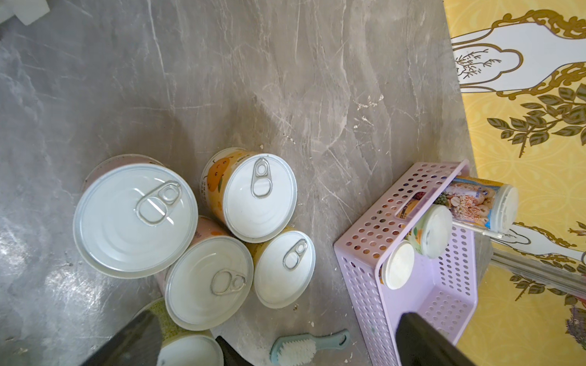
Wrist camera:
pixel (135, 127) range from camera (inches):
8.2
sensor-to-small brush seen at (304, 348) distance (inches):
14.3
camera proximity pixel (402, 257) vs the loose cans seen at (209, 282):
loose cans seen at (209, 282)
